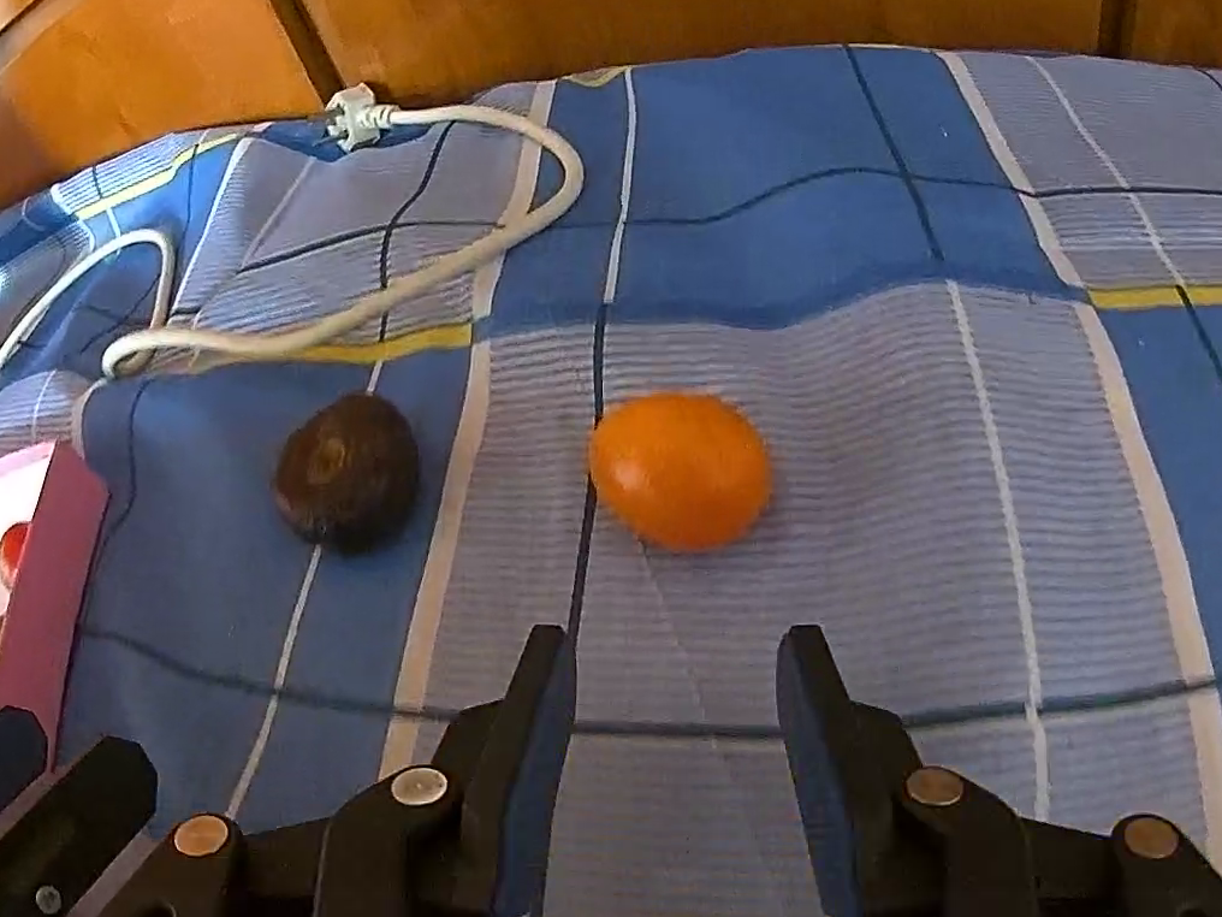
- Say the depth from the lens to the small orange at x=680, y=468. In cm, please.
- It's about 14.7cm away.
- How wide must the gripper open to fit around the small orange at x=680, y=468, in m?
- About 0.038m across.
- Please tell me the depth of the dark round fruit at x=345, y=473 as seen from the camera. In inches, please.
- Maybe 6.6in.
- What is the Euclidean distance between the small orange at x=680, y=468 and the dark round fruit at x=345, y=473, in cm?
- Looks like 8.3cm.
